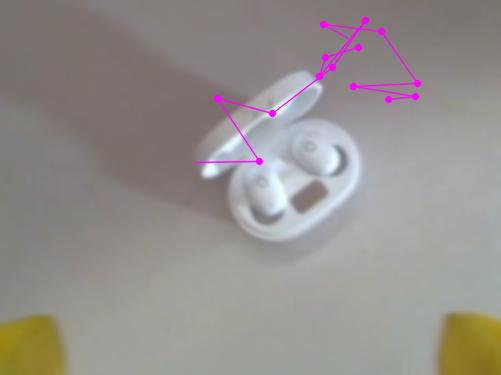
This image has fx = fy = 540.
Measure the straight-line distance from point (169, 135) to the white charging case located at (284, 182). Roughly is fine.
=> About 6 centimeters
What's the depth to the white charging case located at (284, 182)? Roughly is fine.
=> About 23 centimeters
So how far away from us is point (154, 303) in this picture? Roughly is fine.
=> About 24 centimeters
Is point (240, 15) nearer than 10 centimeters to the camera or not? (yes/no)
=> No
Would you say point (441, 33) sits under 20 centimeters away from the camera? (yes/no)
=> No
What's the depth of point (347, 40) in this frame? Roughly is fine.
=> About 25 centimeters
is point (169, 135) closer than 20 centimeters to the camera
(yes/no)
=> No
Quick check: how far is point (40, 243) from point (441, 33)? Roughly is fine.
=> About 21 centimeters
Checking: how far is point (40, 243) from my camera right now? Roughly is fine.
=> About 25 centimeters
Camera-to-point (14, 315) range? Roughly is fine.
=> About 25 centimeters
